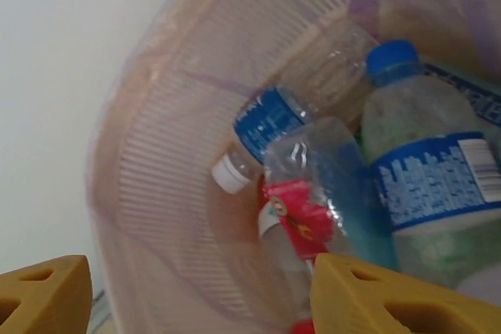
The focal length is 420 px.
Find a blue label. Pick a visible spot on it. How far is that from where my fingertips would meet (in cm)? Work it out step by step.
Where the fingertips would meet: pixel (202, 273), depth: about 9.4 cm
Blue label: pixel (434, 178), depth: about 21.5 cm
Ahead = object depth - fingertip depth = 21.5 - 9.4 = 12.1 cm
Right of the fingertips: about 12.1 cm
Down from the fingertips: about -0.5 cm
Straight-line distance = sqrt(ahead^2 + right^2 + down^2) = sqrt(12.1^2 + 12.1^2 + (-0.5)^2) = 17.1 cm
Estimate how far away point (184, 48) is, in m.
0.301
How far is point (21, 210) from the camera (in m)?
0.641
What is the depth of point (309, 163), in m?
0.236
